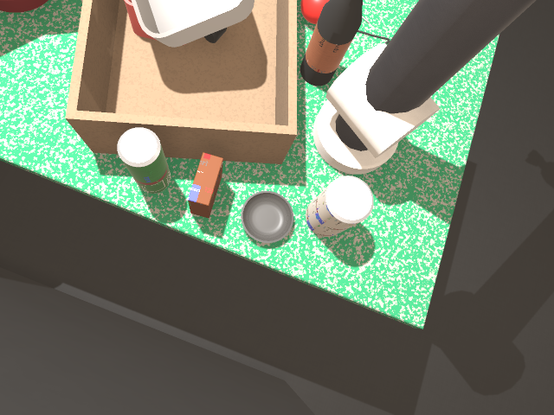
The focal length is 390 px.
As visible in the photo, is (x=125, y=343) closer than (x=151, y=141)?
No

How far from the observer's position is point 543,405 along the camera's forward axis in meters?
1.454

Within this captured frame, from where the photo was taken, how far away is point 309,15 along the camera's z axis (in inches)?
26.83

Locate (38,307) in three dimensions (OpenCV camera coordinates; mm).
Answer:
(-547, 229, 864)

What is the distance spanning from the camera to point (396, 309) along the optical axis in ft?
2.031

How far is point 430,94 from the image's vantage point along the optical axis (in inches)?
18.79

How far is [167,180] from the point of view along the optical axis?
0.580m

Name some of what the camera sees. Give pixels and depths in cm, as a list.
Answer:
- box (205,185): 52.5 cm
- bowl (267,216): 61.5 cm
- can (144,159): 47.2 cm

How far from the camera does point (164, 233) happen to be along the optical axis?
4.496 ft

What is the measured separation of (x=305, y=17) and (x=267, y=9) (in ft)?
0.241

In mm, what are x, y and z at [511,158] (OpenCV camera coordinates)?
(978, -205, 1675)

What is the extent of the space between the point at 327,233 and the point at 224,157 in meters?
0.200

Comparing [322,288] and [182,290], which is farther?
[182,290]

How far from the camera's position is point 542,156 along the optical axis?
1.703 m

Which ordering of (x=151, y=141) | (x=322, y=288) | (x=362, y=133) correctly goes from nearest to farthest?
(x=151, y=141) → (x=362, y=133) → (x=322, y=288)

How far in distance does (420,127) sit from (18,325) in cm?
78.0

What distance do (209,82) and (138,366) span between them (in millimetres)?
527

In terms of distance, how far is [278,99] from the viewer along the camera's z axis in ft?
2.074
